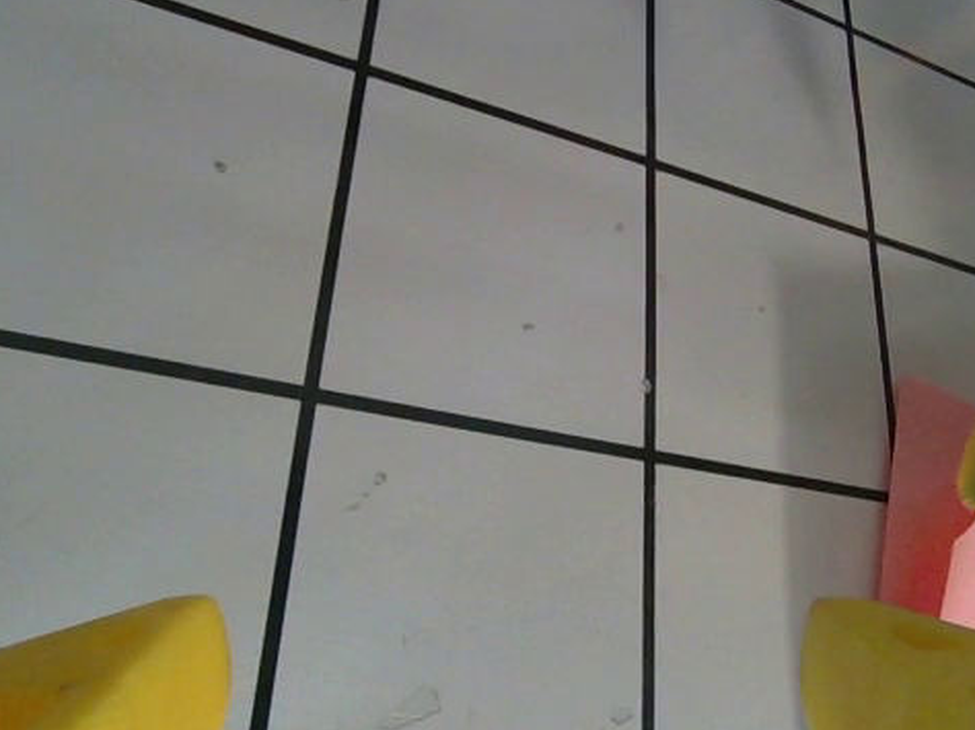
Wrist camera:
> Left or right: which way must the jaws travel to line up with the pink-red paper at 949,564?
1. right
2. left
1. right
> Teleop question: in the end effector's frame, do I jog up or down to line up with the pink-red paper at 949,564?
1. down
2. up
1. down
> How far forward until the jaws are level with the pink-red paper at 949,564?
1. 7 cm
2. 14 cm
2. 14 cm
